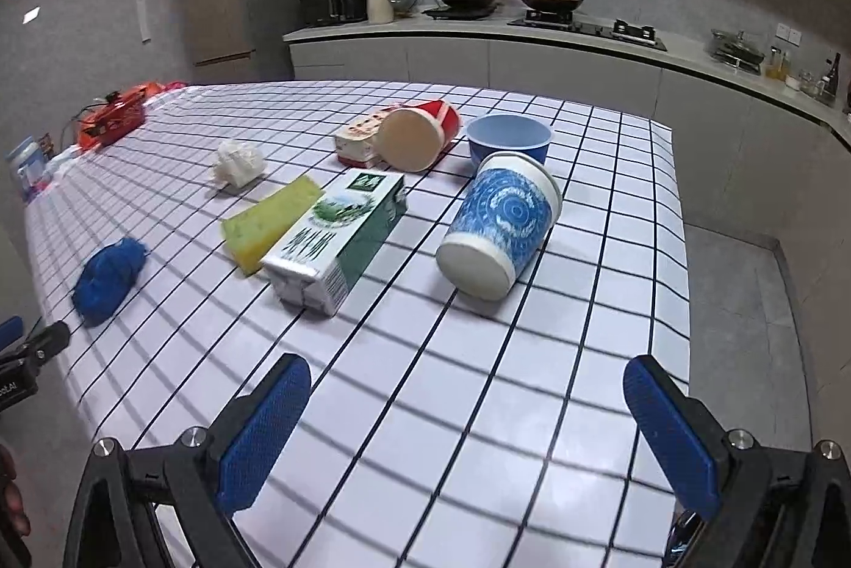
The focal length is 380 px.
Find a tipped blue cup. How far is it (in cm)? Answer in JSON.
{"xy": [502, 231], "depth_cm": 22.5}
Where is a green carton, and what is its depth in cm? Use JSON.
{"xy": [334, 243], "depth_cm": 23.9}
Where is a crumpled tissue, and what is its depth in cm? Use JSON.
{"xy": [238, 165], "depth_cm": 34.5}
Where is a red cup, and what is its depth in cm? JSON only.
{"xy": [420, 137], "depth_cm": 35.2}
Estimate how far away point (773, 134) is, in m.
1.161
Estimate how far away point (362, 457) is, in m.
0.169
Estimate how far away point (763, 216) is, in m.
1.409
